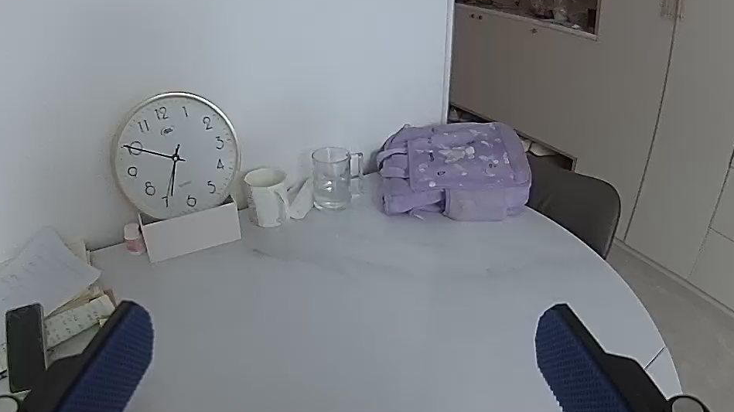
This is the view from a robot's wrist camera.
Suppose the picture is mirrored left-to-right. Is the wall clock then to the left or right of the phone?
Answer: left
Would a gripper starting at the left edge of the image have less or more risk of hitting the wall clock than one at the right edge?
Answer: more
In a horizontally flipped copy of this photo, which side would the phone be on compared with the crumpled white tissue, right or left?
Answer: right
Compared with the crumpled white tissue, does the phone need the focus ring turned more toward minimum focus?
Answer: yes
